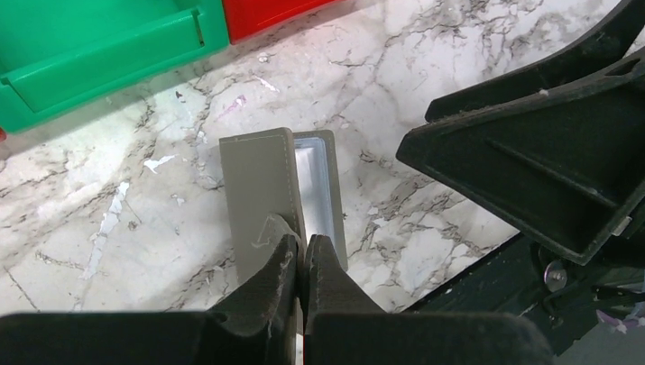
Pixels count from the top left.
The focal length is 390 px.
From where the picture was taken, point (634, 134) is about five inches away.
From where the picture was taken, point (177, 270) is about ten inches away.
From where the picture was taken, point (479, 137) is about six inches away.
